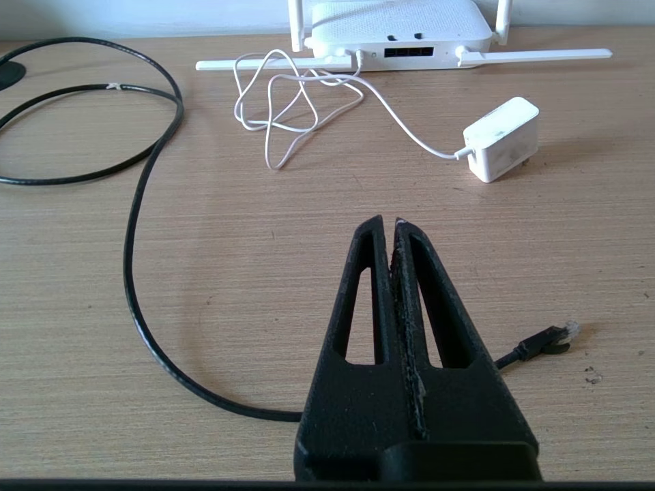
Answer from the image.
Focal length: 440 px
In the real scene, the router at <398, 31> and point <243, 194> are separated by 0.291 meters, point to point.
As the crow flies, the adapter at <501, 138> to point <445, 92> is 0.150 meters.
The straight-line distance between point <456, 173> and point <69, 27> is 0.557 meters.
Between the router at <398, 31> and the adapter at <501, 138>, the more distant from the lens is the router.
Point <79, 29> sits 0.618 meters from the camera.
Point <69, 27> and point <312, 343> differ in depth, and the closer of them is point <312, 343>.
